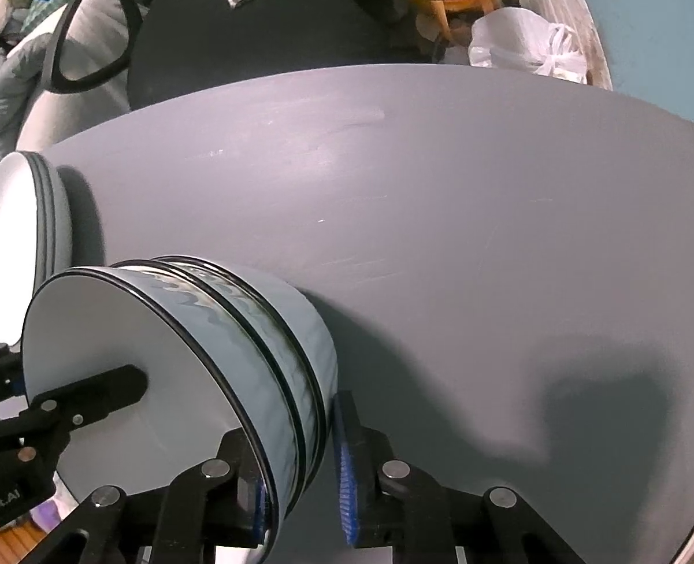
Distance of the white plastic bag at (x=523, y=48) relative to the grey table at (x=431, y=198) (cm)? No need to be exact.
45 cm
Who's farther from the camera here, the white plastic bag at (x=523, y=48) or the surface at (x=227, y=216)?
the white plastic bag at (x=523, y=48)
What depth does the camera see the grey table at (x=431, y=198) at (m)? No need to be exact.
0.15 m
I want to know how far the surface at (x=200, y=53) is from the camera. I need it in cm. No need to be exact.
42 cm
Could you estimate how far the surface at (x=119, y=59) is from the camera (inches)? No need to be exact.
18 in
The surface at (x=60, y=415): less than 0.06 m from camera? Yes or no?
no
